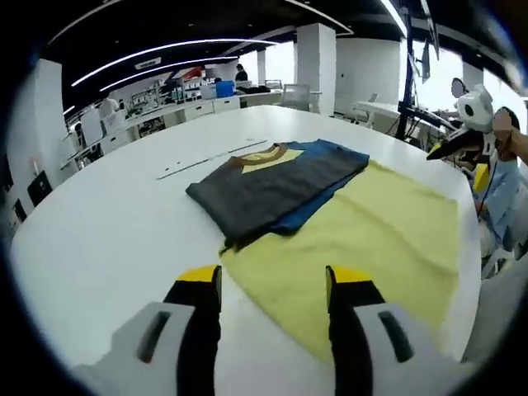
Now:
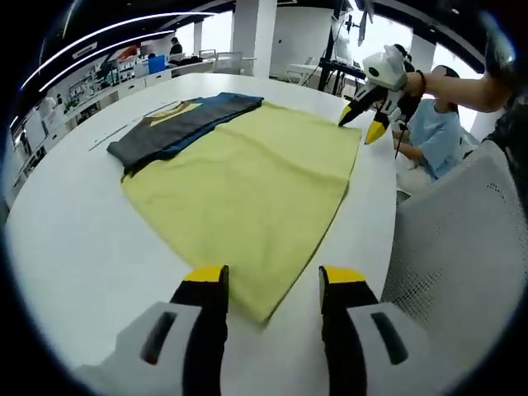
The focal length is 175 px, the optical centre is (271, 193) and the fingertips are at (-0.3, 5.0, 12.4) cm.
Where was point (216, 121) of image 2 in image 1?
[333, 185]
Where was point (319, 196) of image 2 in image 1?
[438, 292]
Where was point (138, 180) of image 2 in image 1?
[250, 260]
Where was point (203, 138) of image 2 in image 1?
[323, 208]
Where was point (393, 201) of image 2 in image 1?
[479, 283]
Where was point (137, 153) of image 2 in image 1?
[239, 214]
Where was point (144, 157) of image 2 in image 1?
[256, 228]
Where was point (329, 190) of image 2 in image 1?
[445, 285]
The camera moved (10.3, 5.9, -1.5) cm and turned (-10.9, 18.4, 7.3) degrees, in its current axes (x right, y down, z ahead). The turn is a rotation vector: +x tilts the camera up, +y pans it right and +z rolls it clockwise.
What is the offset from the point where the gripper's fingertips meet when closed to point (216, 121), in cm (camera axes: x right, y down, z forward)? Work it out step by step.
Match in image 1: (333, 185)
Lens distortion: too large to triangulate
Depth by eye ≈ 28.5 cm
Right of the camera ≈ -10.0 cm
Down from the camera ≈ -13.0 cm
Offset = (right, down, depth) - fingertips = (-10.0, -13.0, 28.5) - (-0.3, 5.0, 12.4) = (-9.7, -18.0, 16.1) cm
Would closing now pinch that exact spot? no
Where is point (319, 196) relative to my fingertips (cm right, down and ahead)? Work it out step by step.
Match in image 1: (438, 292)
Lens distortion: too large to triangulate
Depth by eye ≈ 18.1 cm
Right of the camera = (x - centre x) * depth / focal length = (319 - 271) * 18.1 / 175 = 5.0 cm
Down from the camera = (y - centre y) * depth / focal length = (196 - 193) * 18.1 / 175 = 0.3 cm
Offset = (right, down, depth) - fingertips = (5.0, 0.3, 18.1) - (-0.3, 5.0, 12.4) = (5.3, -4.7, 5.7) cm
Would closing now pinch that exact spot? no
